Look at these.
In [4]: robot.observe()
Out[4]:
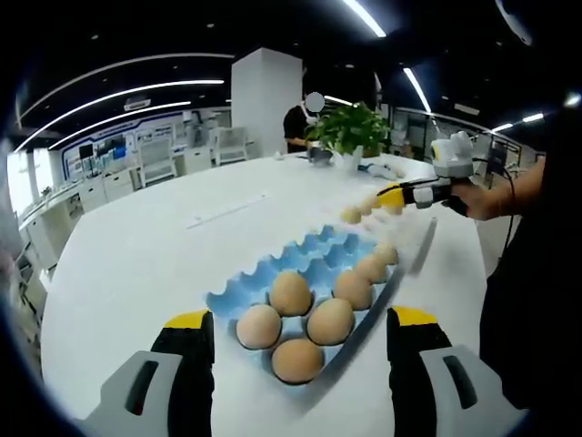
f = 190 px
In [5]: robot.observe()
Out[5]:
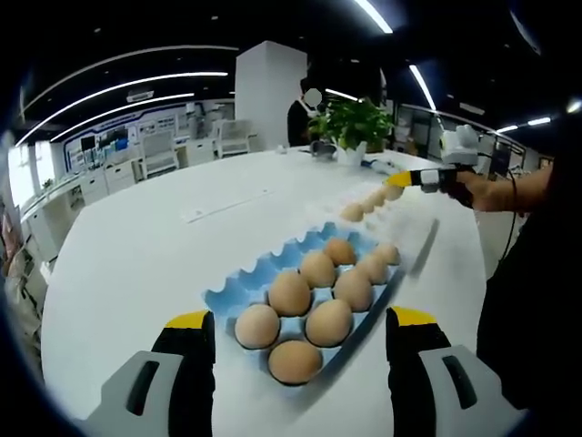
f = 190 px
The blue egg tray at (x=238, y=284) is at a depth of 211 mm.
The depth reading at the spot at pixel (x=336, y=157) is 945 mm.
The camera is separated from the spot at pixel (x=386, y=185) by 311 mm.
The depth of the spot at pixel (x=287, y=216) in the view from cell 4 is 444 mm.
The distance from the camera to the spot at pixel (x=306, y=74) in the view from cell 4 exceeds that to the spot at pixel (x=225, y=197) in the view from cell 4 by 2716 mm.
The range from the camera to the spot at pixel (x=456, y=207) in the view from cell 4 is 259 mm.
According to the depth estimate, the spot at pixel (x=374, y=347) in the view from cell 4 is 165 mm from the camera.
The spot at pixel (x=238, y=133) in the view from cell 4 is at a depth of 2656 mm.
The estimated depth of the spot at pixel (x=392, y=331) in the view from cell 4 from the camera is 78 mm.
